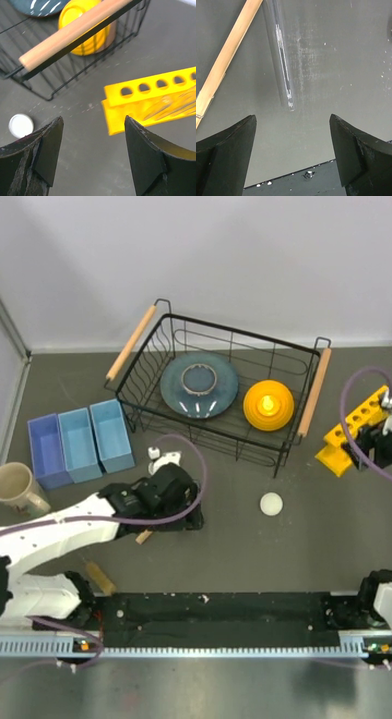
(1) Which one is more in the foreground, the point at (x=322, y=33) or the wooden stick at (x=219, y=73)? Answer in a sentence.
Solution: The nearer one is the wooden stick at (x=219, y=73).
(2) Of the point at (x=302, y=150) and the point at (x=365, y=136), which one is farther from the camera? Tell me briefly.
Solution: The point at (x=302, y=150).
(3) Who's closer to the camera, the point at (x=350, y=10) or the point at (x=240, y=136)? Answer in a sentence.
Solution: That would be the point at (x=240, y=136).
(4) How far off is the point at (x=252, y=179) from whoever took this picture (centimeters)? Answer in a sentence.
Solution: The depth is 23.7 cm.
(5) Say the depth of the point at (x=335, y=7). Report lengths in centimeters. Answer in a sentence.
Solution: It's 18.5 cm away.
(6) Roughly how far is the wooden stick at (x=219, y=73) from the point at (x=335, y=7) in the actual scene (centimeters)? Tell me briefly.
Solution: Estimated: 14.9 cm.
